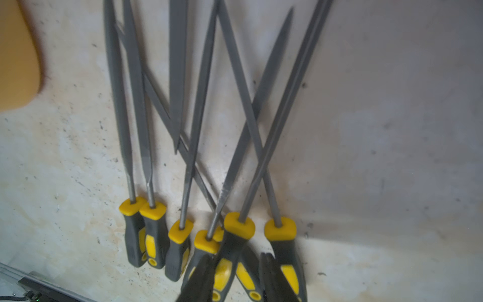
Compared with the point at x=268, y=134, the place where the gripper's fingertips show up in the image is lower.
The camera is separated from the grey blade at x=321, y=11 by 5.8 centimetres.
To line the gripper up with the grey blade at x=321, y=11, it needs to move 2.8 centimetres right.
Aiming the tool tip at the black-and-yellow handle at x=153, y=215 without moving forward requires 6.1 centimetres left and 0.1 centimetres up.
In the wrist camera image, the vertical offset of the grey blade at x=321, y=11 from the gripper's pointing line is 10.4 centimetres up.
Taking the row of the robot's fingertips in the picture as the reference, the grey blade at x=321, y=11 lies above it.
